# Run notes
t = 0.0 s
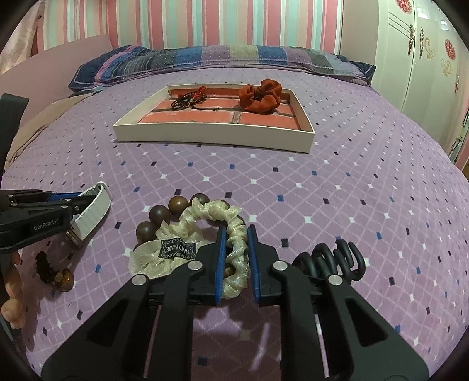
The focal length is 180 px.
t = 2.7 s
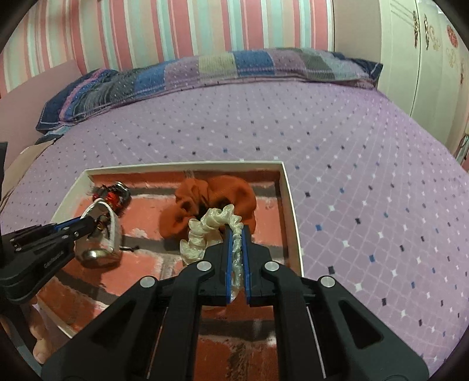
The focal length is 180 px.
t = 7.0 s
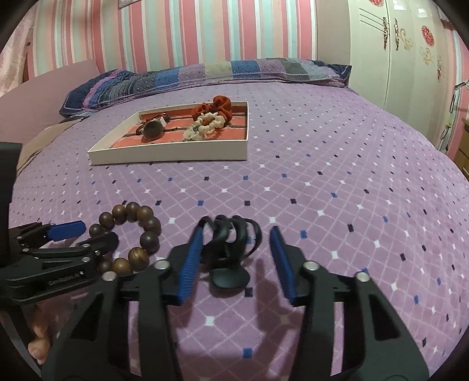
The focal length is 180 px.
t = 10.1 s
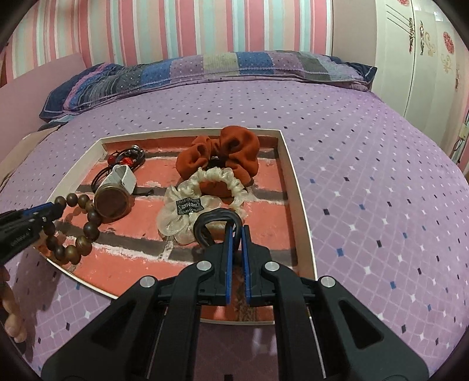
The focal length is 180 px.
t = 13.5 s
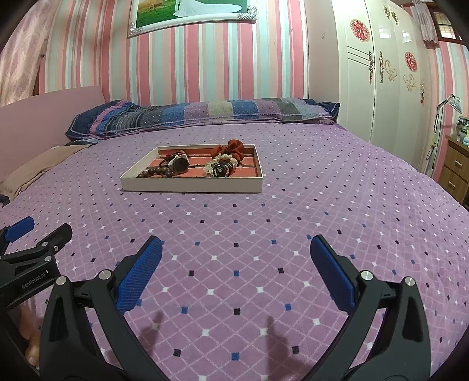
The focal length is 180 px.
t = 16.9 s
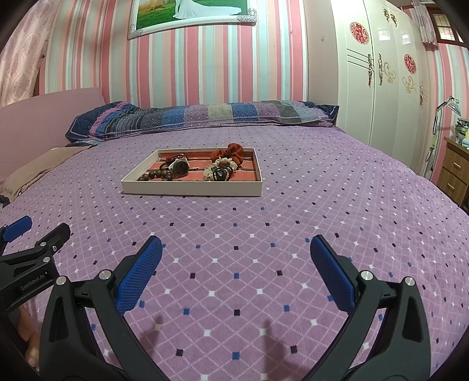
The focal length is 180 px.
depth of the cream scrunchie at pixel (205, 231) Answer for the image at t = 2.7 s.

12.6 centimeters

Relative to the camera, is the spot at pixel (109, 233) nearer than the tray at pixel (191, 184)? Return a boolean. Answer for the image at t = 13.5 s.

true

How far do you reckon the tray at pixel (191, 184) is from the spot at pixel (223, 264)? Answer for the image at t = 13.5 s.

20.2 centimeters

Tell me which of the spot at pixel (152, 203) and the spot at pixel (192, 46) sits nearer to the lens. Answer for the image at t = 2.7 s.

the spot at pixel (152, 203)

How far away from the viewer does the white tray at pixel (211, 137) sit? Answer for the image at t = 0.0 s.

25.1 centimeters

